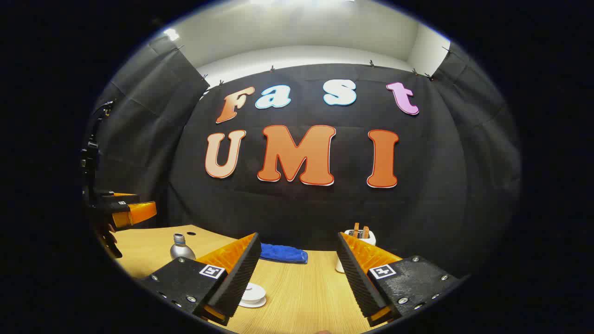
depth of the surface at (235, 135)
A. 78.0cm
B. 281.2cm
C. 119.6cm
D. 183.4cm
A
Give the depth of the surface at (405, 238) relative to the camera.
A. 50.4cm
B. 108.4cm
A
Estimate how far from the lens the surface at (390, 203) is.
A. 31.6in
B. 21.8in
B
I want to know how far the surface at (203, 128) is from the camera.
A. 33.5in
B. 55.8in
A
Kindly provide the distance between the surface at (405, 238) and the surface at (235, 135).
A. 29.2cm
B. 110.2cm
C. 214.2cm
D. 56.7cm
B
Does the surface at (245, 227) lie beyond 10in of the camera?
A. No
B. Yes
B
